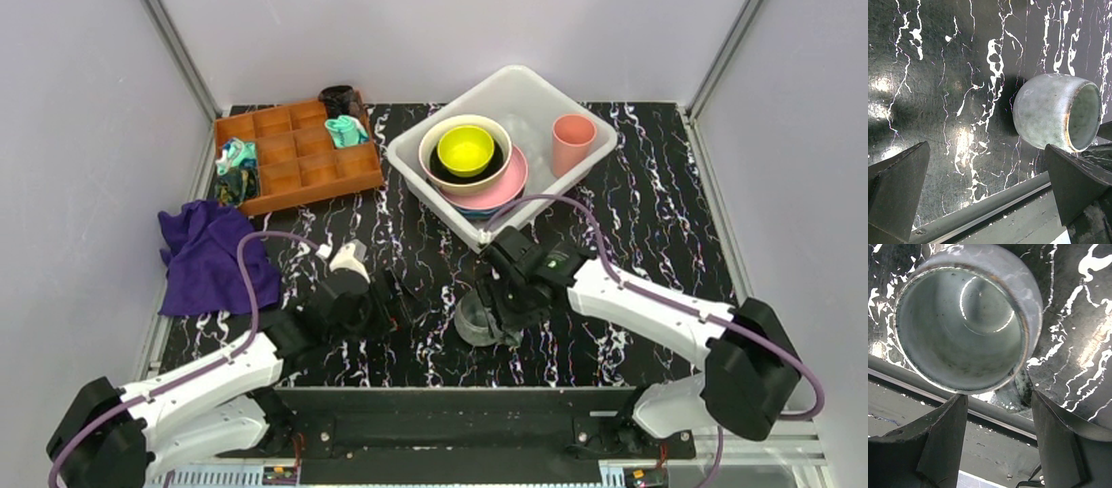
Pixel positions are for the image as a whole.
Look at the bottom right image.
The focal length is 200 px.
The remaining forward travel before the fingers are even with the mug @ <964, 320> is 8 centimetres.
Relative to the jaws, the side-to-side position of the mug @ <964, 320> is 3 centimetres left.
